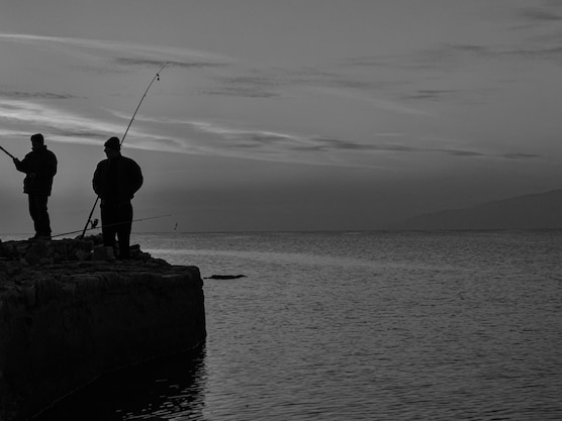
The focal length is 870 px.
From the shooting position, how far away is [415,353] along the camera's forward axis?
45.4ft

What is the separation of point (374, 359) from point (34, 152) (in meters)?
6.65

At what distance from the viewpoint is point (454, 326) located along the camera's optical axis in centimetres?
1823

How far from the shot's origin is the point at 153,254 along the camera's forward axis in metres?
74.6

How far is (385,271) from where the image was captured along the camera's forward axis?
147ft

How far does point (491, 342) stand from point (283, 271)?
30.0 m

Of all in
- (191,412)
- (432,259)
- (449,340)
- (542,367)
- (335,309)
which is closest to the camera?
(191,412)

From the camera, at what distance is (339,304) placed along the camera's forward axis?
23824mm

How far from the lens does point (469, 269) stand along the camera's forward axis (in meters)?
47.4

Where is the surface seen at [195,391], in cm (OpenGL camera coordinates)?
(-102, -215, -1030)

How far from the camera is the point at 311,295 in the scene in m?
27.4

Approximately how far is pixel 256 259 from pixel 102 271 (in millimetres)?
52852

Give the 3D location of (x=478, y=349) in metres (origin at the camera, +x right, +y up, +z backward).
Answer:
(3.27, -2.31, -14.41)

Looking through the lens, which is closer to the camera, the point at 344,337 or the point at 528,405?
the point at 528,405

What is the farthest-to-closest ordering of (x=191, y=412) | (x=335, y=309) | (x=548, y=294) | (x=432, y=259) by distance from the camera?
(x=432, y=259), (x=548, y=294), (x=335, y=309), (x=191, y=412)

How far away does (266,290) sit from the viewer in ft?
95.8

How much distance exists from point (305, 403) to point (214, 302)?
14223mm

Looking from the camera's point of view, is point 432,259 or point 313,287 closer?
point 313,287

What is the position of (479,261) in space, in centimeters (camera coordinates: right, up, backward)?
(1305, -339, -5724)

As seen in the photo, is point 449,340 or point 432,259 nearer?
point 449,340

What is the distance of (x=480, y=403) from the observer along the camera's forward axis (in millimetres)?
9848

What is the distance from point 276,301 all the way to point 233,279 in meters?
11.7

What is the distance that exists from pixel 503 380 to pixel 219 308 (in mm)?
11417
